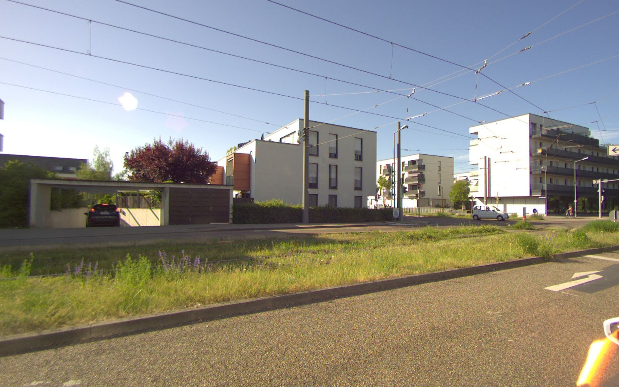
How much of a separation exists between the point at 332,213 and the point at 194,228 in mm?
11896

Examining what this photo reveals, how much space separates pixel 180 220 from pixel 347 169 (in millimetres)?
17224

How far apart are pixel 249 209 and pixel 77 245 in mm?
12855

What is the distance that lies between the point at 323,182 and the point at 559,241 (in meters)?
21.7

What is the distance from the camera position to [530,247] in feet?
27.8

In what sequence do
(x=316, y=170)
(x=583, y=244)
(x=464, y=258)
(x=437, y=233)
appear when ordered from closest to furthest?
(x=464, y=258), (x=583, y=244), (x=437, y=233), (x=316, y=170)

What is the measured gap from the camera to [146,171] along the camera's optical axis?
2911cm

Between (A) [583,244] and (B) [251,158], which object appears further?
(B) [251,158]

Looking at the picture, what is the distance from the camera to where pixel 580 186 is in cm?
6202

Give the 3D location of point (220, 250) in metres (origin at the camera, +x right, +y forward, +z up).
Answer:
(-2.73, 9.47, -1.56)

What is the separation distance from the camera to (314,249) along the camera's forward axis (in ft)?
32.5

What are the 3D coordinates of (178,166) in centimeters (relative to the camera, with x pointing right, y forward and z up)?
(-1109, 2637, 236)

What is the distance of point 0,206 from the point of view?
17.2m

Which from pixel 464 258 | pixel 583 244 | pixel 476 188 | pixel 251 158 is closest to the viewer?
pixel 464 258

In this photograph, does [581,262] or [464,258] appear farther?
[581,262]

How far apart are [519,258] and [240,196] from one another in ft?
70.6

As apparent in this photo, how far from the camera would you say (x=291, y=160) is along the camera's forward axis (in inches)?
1130

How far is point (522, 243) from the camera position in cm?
852

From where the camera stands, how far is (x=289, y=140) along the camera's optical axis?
102ft

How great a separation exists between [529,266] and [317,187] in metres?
23.6

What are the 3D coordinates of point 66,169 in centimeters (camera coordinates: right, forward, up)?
(-4529, 5866, 465)

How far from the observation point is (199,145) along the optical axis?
96.0 ft

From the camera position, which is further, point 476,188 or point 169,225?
point 476,188
